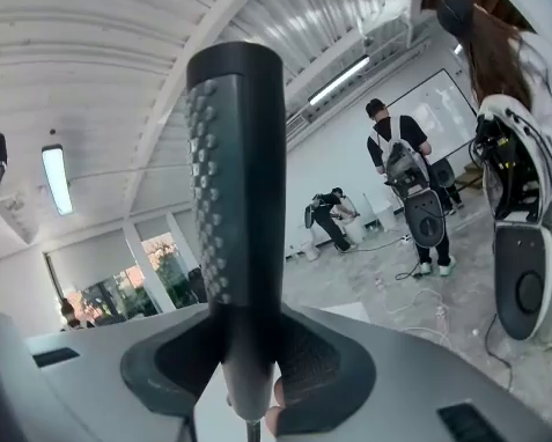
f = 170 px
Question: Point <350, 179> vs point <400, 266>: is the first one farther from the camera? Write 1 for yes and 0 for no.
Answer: 1

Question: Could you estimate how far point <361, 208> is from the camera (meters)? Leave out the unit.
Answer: 3.78

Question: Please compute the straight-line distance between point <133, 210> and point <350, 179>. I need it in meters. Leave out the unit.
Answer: 4.57

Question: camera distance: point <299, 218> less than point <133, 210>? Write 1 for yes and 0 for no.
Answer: 0

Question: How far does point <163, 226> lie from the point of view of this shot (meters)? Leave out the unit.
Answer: 3.39

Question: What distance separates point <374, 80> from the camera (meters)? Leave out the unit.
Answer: 2.62

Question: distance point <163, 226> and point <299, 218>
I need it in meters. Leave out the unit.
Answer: 3.28

